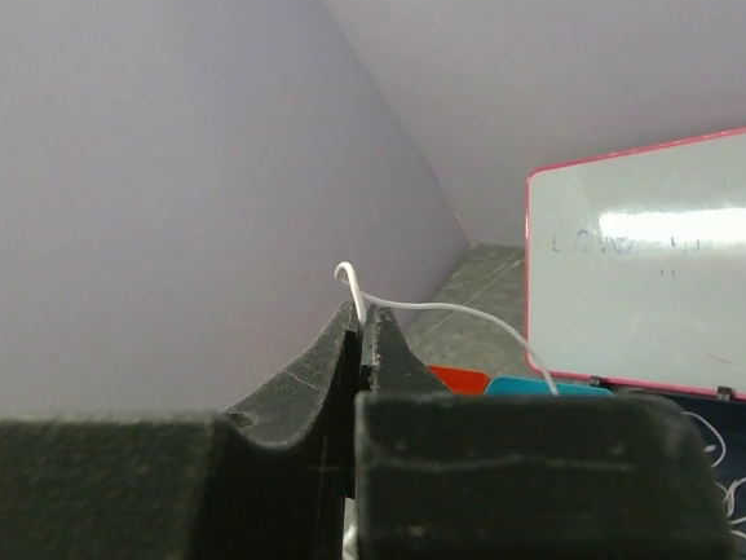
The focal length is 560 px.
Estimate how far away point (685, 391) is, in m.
0.648
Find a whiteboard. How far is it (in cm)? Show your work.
Location: (713, 261)
Edge pixels: (701, 137), (718, 387)
Span in the image = sqrt((718 - 701)^2 + (387 - 137)^2) = 251 px
Real span ≈ 28.7 cm
Depth = focal length * real span / span in the image = 560 * 28.7 / 251 = 64.0 cm
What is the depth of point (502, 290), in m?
1.022
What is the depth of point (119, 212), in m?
0.790
